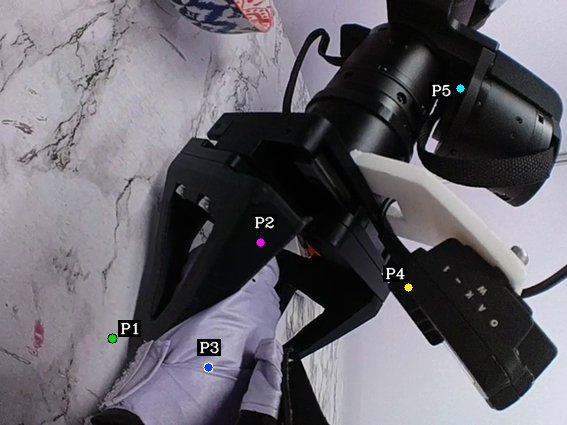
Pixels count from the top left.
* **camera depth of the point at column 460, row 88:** 5.3 inches
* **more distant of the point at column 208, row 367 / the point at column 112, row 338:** the point at column 112, row 338
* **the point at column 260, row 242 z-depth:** 3.5 inches
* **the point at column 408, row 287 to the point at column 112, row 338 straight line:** 4.3 inches
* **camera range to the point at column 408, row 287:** 3.1 inches
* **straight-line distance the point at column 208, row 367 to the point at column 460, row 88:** 6.8 inches
